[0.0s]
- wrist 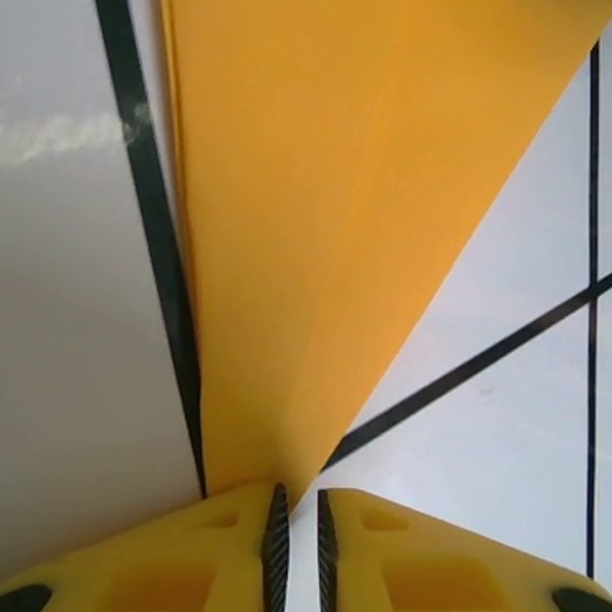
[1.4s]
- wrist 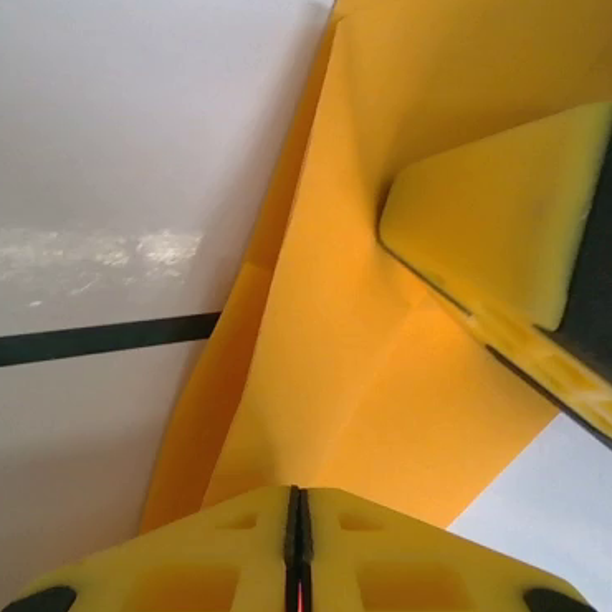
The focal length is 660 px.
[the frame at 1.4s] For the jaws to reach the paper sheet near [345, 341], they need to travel 1 cm right, 1 cm up and 3 cm forward.
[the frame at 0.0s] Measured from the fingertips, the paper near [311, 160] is 5 cm away.
